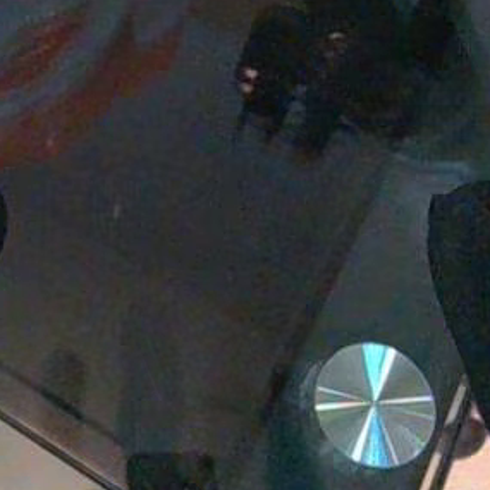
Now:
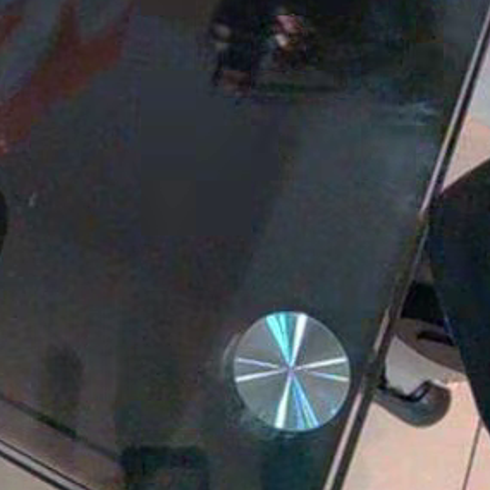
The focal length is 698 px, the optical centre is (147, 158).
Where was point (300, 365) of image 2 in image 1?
[384, 399]
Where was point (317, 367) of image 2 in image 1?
[402, 403]
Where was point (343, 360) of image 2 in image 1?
[429, 398]
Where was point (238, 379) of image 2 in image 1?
[318, 408]
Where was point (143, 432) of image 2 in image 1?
[220, 456]
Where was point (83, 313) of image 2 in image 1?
[163, 330]
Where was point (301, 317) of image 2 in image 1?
[389, 350]
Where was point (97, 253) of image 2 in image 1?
[178, 270]
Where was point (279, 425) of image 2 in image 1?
[358, 459]
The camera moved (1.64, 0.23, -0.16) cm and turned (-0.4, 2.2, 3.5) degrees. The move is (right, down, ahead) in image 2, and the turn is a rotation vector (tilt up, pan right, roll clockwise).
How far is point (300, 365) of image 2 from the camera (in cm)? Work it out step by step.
Match in image 1: (384, 399)
Lens distortion: small
Corrected for the turn = (384, 399) rotated by (0.4, -2.2, -3.5) degrees = (368, 377)
Parallax in x = 368 - 300 = 68 px
Pixels from centre = 368 - 147 = 221 px
Depth = (focal length * move right - pixels from centre * move ahead) / parallax = (698 * 1.64 - 221 * (-0.16)) / 68 = (1144.72 - (-35.36)) / 68 = 1180.08 / 68 = 17.4 cm
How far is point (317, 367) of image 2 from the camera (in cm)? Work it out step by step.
Match in image 1: (402, 403)
Lens distortion: small
Corrected for the turn = (402, 403) rotated by (0.4, -2.2, -3.5) degrees = (386, 379)
Parallax in x = 386 - 317 = 69 px
Pixels from centre = 386 - 147 = 239 px
Depth = (focal length * move right - pixels from centre * move ahead) / parallax = (698 * 1.64 - 239 * (-0.16)) / 69 = (1144.72 - (-38.24)) / 69 = 1182.96 / 69 = 17.1 cm
